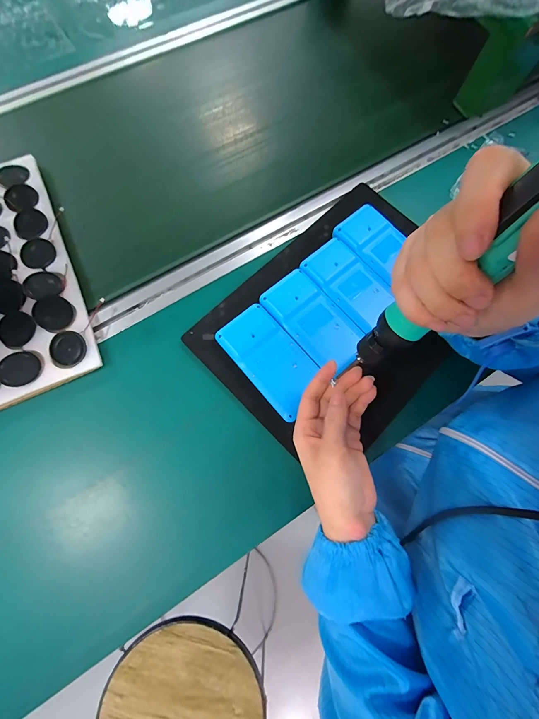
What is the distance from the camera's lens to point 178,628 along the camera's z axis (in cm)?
55.5

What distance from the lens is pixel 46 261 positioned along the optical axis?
394mm

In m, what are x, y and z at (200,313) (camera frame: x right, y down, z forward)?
(-0.093, -0.062, 0.400)

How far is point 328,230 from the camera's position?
418 mm

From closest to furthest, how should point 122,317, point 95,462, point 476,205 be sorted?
point 476,205
point 95,462
point 122,317

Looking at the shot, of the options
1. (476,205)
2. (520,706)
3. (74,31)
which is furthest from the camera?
(74,31)

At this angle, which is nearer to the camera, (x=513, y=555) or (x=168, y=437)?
(x=513, y=555)

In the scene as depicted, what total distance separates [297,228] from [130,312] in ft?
0.852

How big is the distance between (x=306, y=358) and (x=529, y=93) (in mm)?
645

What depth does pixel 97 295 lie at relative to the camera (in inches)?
15.58

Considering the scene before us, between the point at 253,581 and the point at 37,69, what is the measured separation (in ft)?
4.513

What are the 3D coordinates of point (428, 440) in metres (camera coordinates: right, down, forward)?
(0.205, 0.105, 0.387)

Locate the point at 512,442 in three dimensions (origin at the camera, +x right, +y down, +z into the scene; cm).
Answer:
(19.9, 6.8, 24.6)

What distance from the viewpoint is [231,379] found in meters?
0.353

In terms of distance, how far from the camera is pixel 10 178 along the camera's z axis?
1.434ft

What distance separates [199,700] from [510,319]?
76.7 centimetres

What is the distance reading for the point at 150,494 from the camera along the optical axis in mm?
349

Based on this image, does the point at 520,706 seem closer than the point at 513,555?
Yes

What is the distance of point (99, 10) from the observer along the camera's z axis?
1.876 ft

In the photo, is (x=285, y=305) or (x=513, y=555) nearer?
(x=513, y=555)

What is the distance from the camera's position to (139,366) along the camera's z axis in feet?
1.251

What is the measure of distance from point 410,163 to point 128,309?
19.06 inches

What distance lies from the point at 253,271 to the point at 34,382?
0.976 feet
